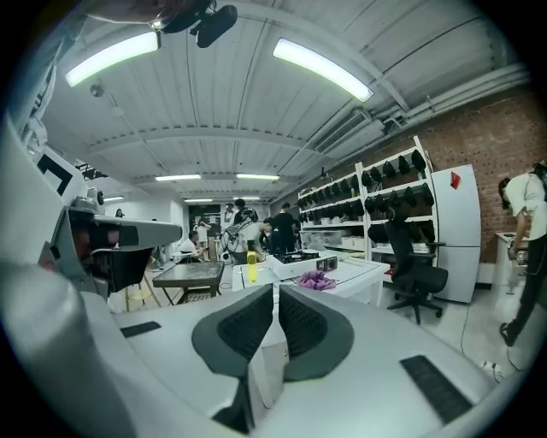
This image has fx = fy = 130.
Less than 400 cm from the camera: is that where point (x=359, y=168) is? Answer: yes
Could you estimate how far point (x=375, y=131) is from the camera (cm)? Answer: 172.9 cm, roughly.
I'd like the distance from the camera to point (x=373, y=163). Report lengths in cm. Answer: Roughly 221.5 cm from the viewpoint.
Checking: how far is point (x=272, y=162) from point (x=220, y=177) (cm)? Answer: That's roughly 181.4 cm.
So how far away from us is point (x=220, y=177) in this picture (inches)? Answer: The depth is 157.6 in.
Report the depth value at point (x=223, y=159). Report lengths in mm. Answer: The camera is 3192 mm from point (x=223, y=159).
